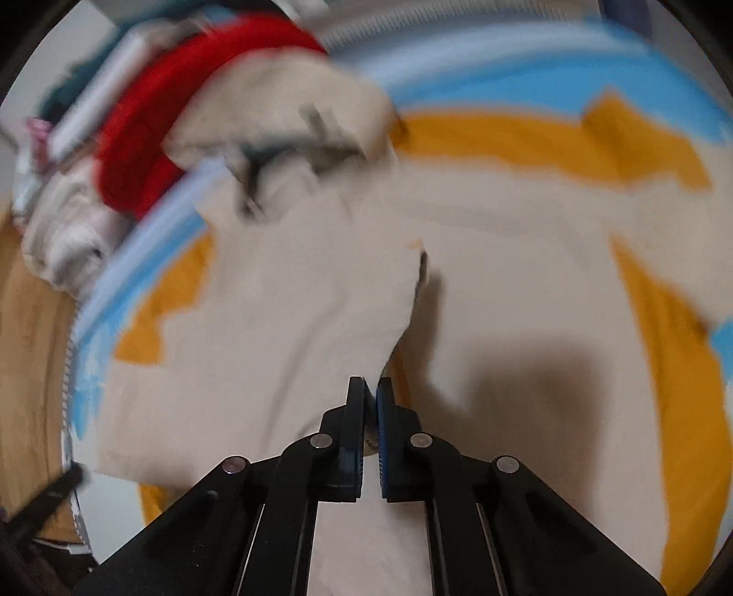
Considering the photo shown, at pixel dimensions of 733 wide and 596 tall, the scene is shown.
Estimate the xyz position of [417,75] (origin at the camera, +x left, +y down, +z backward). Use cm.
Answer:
(-7.0, -33.1, -29.2)

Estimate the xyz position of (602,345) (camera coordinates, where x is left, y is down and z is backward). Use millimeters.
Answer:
(-142, 21, -126)

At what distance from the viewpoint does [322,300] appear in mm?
200

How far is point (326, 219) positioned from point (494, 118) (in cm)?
20.1

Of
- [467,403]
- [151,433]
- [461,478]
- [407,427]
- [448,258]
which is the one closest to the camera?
[461,478]

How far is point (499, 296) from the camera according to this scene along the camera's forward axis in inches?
6.31

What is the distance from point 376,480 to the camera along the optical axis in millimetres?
147

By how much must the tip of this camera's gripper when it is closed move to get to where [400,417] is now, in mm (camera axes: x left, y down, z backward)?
(-10, 1, 35)

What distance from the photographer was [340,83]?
8.59 inches

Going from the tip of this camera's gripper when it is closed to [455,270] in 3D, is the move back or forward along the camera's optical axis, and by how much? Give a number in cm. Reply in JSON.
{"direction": "forward", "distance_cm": 4.8}

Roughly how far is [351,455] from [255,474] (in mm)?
29

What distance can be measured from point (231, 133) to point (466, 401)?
43.8cm

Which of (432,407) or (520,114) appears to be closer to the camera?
(432,407)

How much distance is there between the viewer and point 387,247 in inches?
7.88

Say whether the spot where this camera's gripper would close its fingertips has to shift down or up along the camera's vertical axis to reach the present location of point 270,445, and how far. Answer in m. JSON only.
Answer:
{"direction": "down", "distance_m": 0.060}

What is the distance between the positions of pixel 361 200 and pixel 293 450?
0.669ft

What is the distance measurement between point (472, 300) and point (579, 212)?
0.388 feet

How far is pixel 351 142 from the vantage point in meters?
0.215

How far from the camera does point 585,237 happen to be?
0.501ft

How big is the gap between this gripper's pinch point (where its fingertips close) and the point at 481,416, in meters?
0.067

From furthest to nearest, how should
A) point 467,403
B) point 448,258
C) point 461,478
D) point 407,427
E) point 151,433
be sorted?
point 151,433 → point 448,258 → point 467,403 → point 407,427 → point 461,478

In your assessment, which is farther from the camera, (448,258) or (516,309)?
(448,258)

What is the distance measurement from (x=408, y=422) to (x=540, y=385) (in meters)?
0.094

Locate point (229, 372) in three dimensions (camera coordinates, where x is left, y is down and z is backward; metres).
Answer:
(0.119, 0.053, -0.217)

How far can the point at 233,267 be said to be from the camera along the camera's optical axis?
0.251m

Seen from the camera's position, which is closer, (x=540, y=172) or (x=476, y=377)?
(x=476, y=377)

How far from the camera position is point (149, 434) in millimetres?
230
